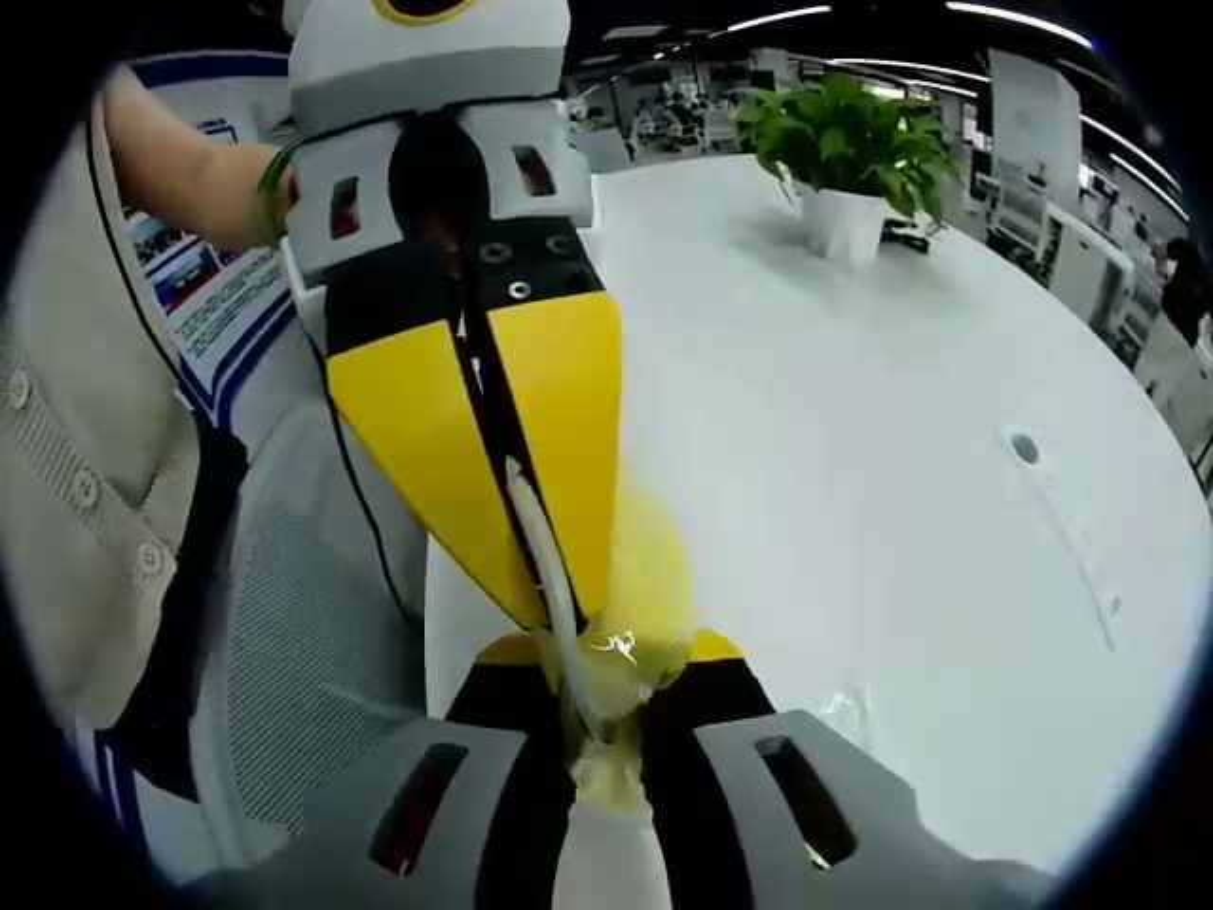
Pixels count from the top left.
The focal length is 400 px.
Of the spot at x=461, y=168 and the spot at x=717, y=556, the spot at x=717, y=556 is lower.
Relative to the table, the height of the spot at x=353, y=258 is 26.0 centimeters.
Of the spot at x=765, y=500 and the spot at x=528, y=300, the spot at x=765, y=500 is lower.
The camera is 26.9 centimeters above the table.
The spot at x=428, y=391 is 23.7 centimeters above the table.
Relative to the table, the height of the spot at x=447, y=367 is 23.8 centimeters.
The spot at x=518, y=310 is 23.9 centimeters above the table.
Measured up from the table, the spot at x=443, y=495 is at 22.5 centimeters.
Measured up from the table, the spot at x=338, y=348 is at 24.9 centimeters.
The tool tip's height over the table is 13.8 centimeters.
